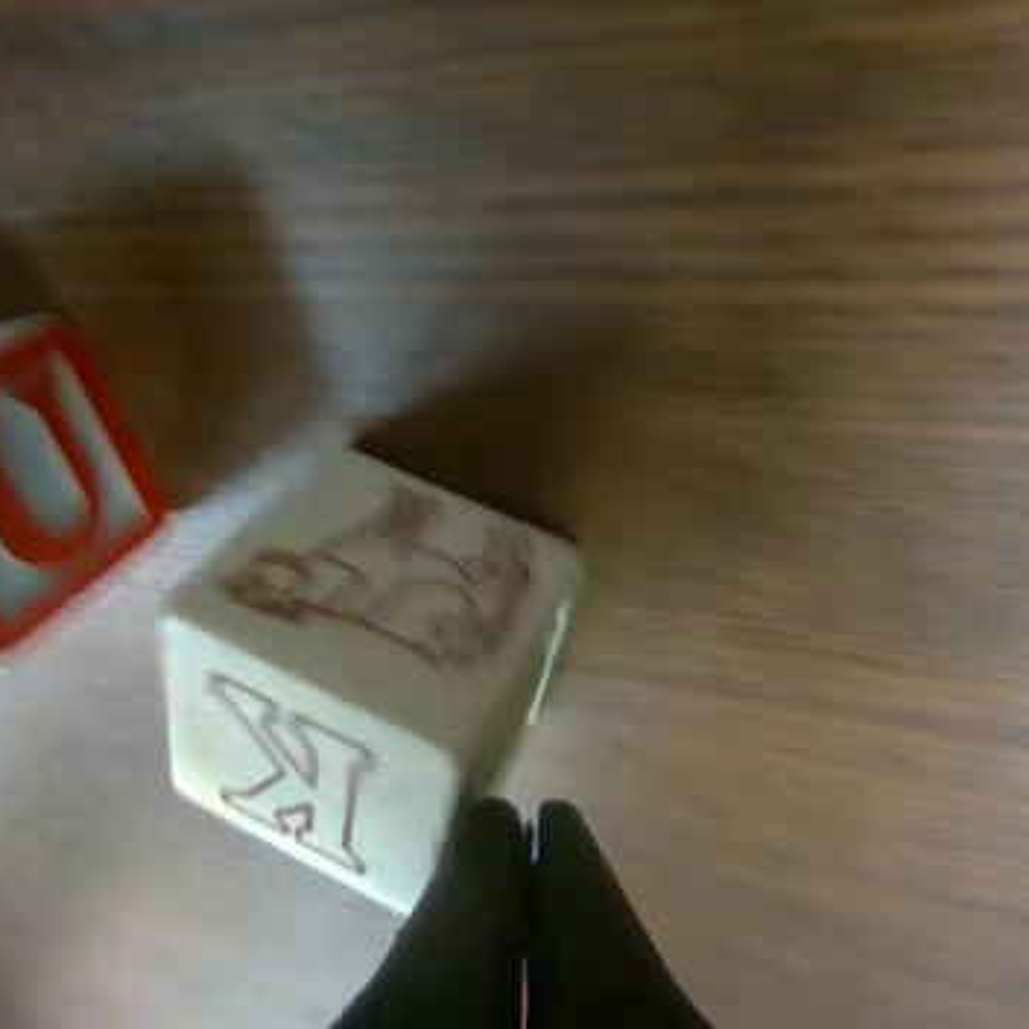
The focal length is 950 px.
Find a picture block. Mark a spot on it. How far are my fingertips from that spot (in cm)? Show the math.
Where the fingertips would meet: at (519, 848), depth ≈ 9.5 cm
Picture block: at (363, 632), depth ≈ 8.8 cm
Ahead = object depth - fingertip depth = 8.8 - 9.5 = -0.7 cm
Right of the fingertips ≈ -1.4 cm
Down from the fingertips ≈ -2.3 cm
Straight-line distance = √(ahead² + right² + down²) = √((-0.7)² + (-1.4)² + (-2.3)²) = 2.8 cm
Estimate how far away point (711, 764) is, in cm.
10.9
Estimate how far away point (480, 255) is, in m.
0.086
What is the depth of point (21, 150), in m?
0.101
